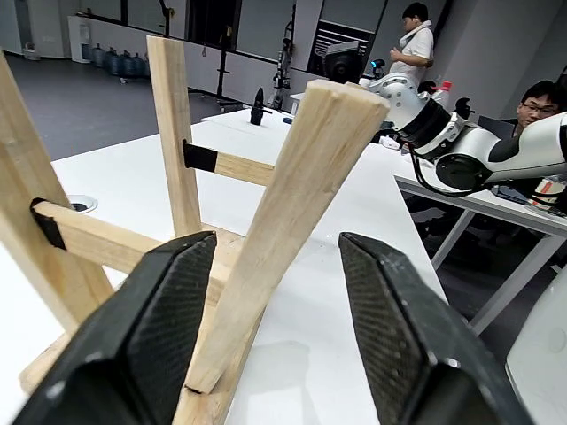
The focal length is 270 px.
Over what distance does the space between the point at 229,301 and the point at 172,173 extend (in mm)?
153

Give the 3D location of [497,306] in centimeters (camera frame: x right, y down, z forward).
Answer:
(76.7, 28.8, 96.1)

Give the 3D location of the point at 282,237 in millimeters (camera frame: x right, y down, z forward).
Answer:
(0, 5, 112)

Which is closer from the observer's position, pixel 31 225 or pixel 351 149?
pixel 351 149

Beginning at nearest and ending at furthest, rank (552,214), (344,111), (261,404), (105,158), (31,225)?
(344,111) → (31,225) → (261,404) → (105,158) → (552,214)

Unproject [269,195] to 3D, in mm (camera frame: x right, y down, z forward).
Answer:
(-5, -12, 104)

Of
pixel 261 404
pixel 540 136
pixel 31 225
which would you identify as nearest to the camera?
pixel 31 225

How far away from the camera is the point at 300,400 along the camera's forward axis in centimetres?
21.8

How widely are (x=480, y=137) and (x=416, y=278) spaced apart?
40.8cm

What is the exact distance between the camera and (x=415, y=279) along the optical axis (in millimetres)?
67

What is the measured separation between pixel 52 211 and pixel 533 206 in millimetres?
1228

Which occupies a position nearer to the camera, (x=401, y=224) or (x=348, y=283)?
(x=348, y=283)

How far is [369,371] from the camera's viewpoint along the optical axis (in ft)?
0.253

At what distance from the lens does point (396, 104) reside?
1.219ft

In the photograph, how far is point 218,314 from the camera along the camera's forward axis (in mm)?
143

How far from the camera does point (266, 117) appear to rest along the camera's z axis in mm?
1122

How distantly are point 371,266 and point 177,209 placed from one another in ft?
0.765

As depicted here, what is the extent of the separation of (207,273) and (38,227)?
0.107m

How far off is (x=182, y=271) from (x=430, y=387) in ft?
0.229

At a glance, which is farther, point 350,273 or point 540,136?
point 540,136

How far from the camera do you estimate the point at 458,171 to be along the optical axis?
1.254 feet

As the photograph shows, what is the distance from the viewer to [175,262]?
0.069m

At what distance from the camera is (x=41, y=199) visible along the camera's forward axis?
13.3cm
